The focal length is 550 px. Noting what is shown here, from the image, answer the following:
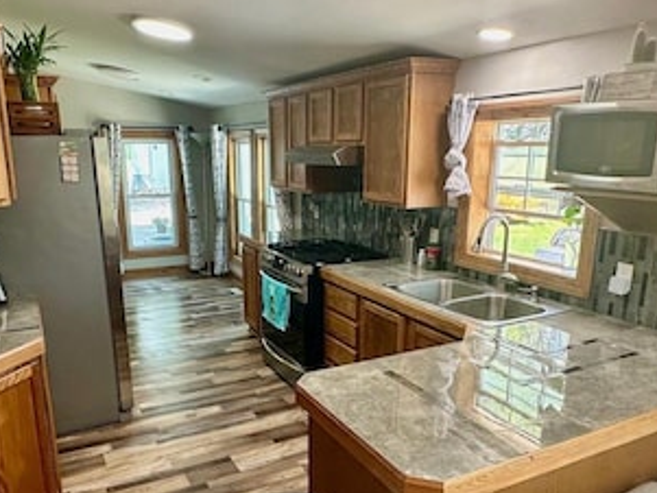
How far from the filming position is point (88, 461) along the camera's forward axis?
114 inches

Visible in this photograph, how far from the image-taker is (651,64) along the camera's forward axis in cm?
196

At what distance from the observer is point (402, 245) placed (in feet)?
12.9

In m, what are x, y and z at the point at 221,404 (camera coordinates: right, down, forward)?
(-0.74, 1.09, 3.62)

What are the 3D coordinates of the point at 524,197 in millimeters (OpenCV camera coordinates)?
(1096, -254, 3206)

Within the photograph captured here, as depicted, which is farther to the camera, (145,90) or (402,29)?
(145,90)

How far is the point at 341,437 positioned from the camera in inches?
60.6

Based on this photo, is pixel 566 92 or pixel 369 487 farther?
pixel 566 92

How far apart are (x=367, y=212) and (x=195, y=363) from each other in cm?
184

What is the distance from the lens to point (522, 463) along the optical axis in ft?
4.48

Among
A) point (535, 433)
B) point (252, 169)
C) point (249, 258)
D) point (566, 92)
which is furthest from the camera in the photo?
point (252, 169)

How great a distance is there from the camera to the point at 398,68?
3373 mm

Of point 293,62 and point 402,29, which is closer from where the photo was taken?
point 402,29

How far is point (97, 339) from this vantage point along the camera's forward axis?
10.5 ft

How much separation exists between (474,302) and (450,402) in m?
1.56

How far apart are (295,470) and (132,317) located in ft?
11.0

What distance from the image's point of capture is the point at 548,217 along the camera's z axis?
3.04 metres

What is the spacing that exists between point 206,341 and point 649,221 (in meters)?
3.64

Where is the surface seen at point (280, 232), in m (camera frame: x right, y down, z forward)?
(-0.52, -0.11, 5.75)

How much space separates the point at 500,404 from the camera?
1.67 metres

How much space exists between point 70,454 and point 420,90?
2.91 meters

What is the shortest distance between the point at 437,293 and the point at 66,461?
2.36 meters

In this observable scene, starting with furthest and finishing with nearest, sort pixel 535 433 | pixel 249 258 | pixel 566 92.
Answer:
pixel 249 258 → pixel 566 92 → pixel 535 433
